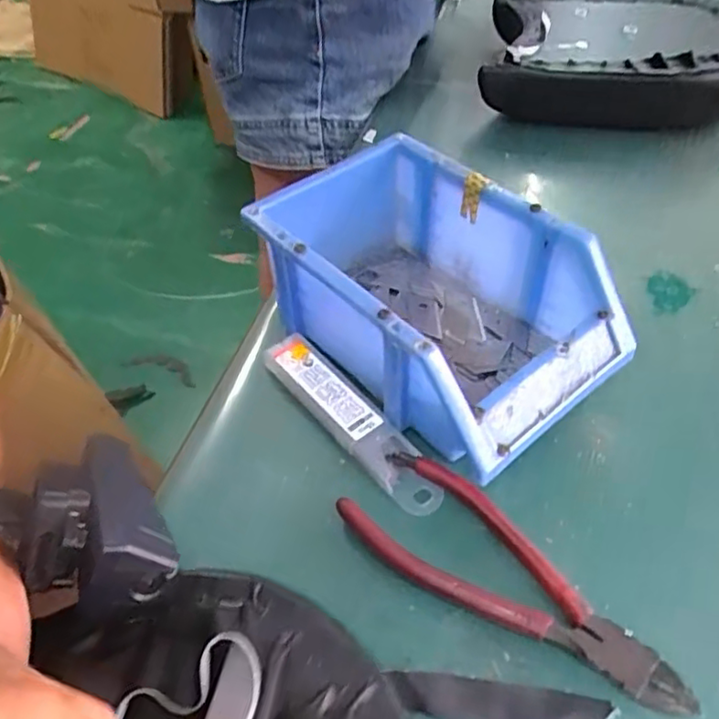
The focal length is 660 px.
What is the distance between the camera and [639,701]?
24.9 cm

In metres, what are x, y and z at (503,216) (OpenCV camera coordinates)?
(0.078, -0.078, 0.356)

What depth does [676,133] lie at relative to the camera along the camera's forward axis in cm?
52.3

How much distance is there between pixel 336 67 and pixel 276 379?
0.325m

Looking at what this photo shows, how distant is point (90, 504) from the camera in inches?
8.93

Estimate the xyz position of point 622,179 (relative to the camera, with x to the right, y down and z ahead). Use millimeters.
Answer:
(213, -146, 533)

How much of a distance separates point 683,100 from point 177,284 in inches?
48.42

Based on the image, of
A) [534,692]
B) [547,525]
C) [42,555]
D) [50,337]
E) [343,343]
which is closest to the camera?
[42,555]

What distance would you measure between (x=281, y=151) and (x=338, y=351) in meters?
0.301

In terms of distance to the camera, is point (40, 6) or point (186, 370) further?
point (40, 6)

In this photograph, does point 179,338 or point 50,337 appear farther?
point 179,338

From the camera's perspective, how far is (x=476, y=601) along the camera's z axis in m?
0.275

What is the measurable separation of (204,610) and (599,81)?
1.529 ft

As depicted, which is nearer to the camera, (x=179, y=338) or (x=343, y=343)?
(x=343, y=343)

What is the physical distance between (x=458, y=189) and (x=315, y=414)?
0.152 m

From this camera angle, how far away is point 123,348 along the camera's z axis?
1.437 meters

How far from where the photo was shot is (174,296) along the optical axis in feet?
4.915

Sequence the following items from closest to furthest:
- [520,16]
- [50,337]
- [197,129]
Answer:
1. [520,16]
2. [50,337]
3. [197,129]

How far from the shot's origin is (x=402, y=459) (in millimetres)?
321

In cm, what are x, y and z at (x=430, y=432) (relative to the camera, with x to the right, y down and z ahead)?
(3.5, 3.6, 32.6)

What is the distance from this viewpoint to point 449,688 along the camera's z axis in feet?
0.846

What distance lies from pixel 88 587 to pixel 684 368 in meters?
0.315

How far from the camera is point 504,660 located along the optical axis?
0.266m
